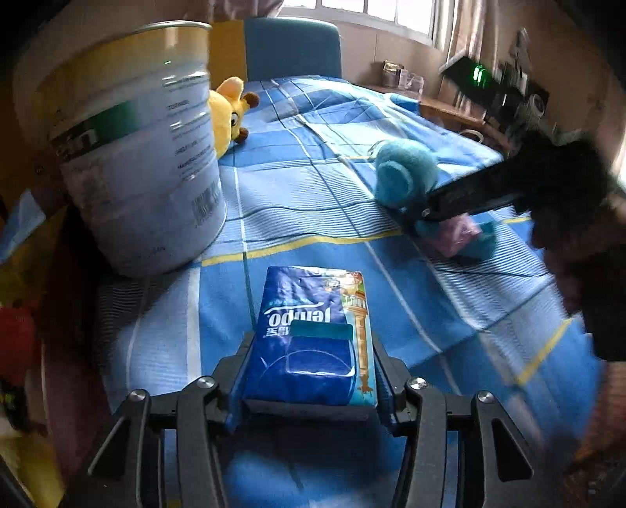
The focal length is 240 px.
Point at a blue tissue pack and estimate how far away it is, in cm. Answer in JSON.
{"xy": [312, 355], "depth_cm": 8.7}
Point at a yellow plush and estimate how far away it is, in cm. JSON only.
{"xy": [227, 104], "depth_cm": 20.6}
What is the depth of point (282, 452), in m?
0.088
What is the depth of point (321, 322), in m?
0.098
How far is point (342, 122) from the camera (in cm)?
39.5
